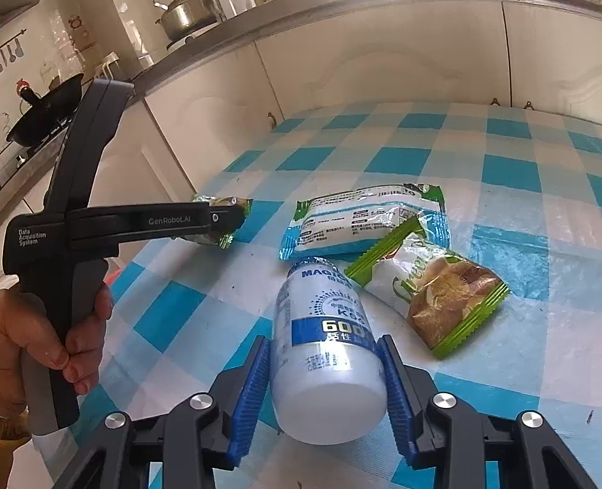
Comparing how far the spot at [259, 92] and the spot at [313, 391] are from the camera, the farther is the spot at [259, 92].
Comparing how far the spot at [242, 479] and the spot at [525, 217] are from the camera, the farther is the spot at [525, 217].
Comparing how far the spot at [122, 283] and the spot at [272, 384] are from the camera, the farther is the spot at [122, 283].
The camera sees the spot at [135, 238] at a depth of fourteen centimetres.
The distance from the spot at [242, 479] to the spot at [313, 391] is eight centimetres.
